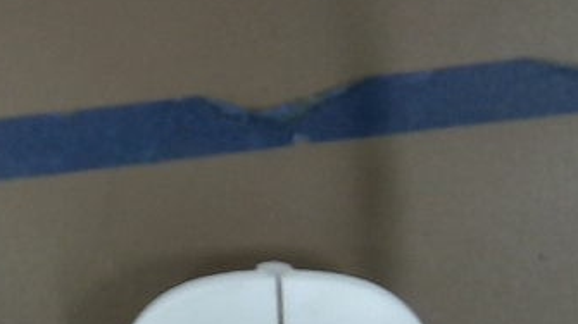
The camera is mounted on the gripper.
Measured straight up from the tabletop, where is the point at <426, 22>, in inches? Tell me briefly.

The point at <426, 22> is 0.0 in above the tabletop.

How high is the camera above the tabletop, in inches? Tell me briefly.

The camera is 5.2 in above the tabletop.

